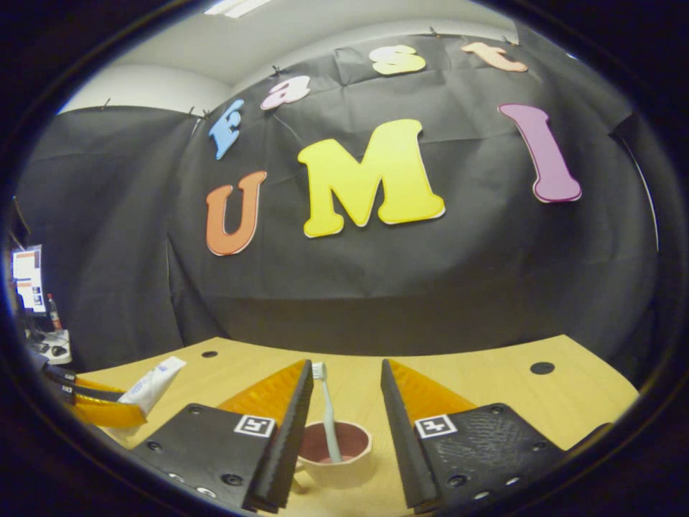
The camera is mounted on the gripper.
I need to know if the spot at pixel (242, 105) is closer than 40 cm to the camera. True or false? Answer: false
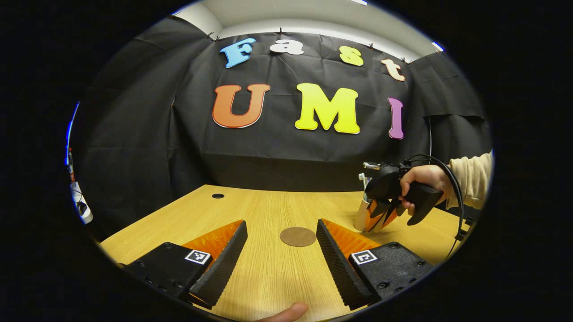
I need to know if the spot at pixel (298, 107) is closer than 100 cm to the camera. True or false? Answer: true
